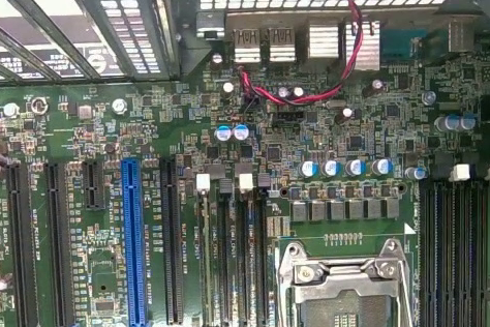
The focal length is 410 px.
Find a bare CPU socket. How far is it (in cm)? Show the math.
Pixel: (347, 320)
Opposite edges: (293, 314), (410, 312)
Apparent span = sqrt((410 - 293)^2 + (314 - 312)^2) = 117 px
True span ≈ 6.8 cm
Depth = focal length * true span / apparent span = 410 * 6.8 / 117 = 23.8 cm
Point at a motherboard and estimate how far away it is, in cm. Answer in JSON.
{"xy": [88, 118], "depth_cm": 21.9}
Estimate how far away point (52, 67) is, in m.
0.196
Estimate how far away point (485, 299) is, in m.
0.232
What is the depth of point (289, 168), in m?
0.227
